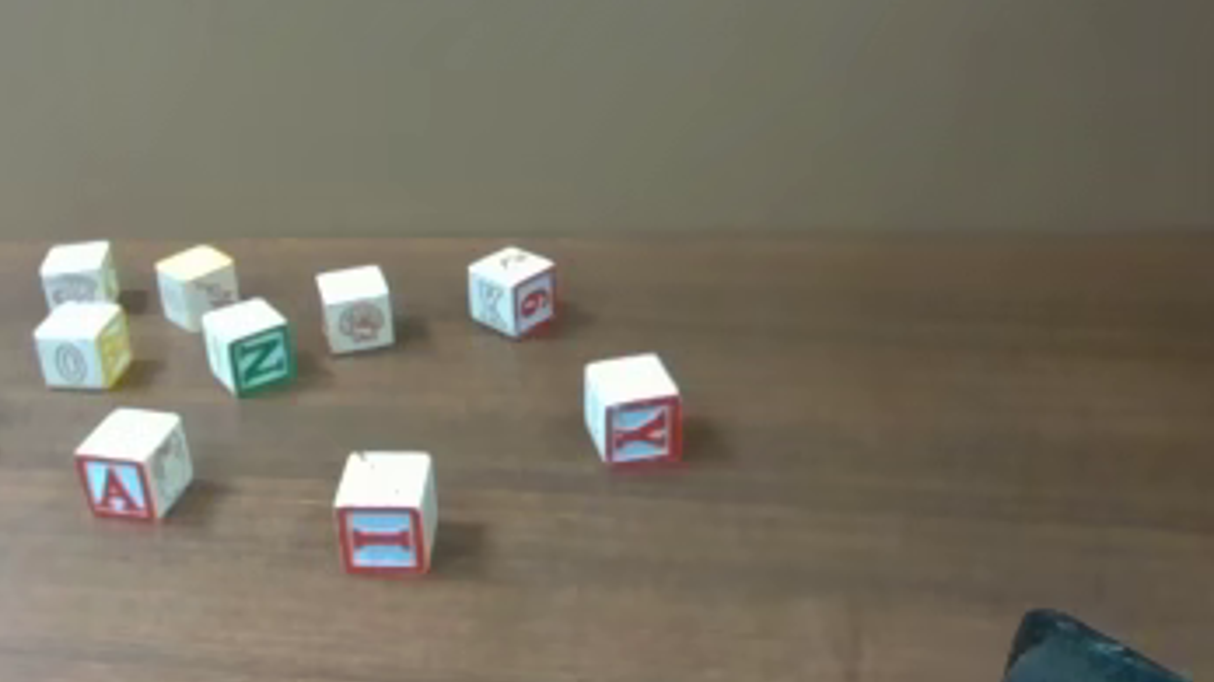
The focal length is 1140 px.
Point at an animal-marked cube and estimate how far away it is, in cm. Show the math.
Pixel: (383, 501)
Edge pixels: (386, 452), (386, 571)
Span in the image = 571 - 452 = 119 px
True span ~ 4.0 cm
Depth = focal length * true span / span in the image = 1140 * 4.0 / 119 = 38.3 cm
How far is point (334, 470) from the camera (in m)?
0.44
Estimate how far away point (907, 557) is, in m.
0.37
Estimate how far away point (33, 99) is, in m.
0.64
